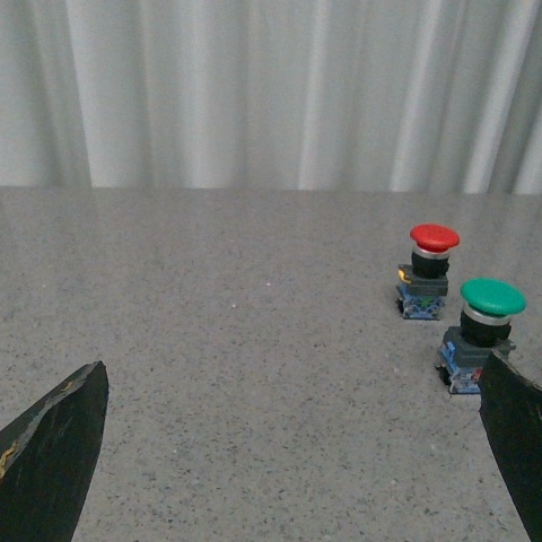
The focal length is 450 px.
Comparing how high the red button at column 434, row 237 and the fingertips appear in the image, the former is higher.
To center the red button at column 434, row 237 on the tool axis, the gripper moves 0.14 metres right and 0.08 metres down.
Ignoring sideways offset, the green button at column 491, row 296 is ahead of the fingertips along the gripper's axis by 0.16 metres.
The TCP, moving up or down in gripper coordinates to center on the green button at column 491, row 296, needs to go 0.08 metres down.
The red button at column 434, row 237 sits 0.29 metres from the gripper's fingertips.
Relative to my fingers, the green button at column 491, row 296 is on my right.
